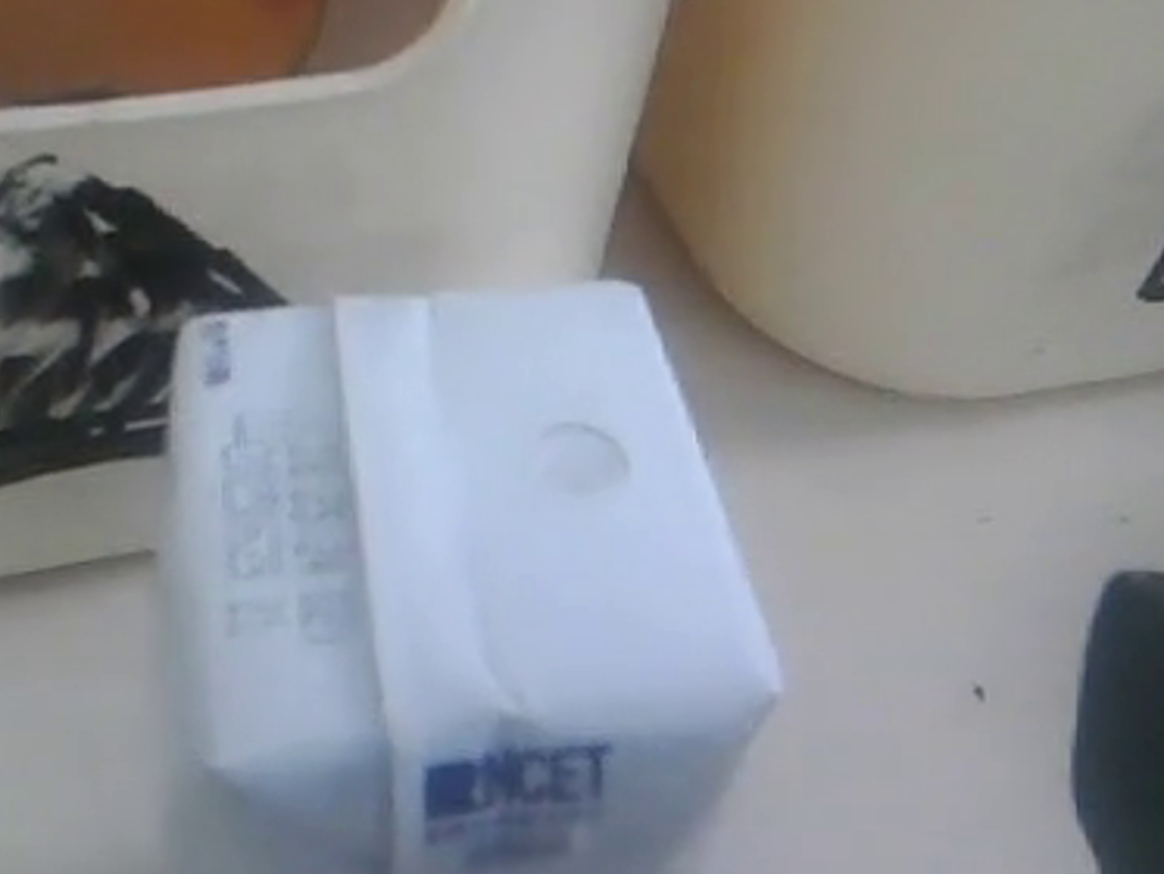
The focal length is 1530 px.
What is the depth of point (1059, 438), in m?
0.270
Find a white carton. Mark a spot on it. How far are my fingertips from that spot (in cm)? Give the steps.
Where the fingertips would meet: at (518, 720), depth ~ 12.0 cm
White carton: at (479, 675), depth ~ 10.8 cm
Ahead = object depth - fingertip depth = 10.8 - 12.0 = -1.2 cm
Right of the fingertips ~ -0.3 cm
Down from the fingertips ~ -0.6 cm
Total distance = sqrt(ahead**2 + right**2 + down**2) = sqrt((-1.2)**2 + (-0.3)**2 + (-0.6)**2) = 1.4 cm
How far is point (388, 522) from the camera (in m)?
0.117
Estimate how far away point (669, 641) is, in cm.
11.0
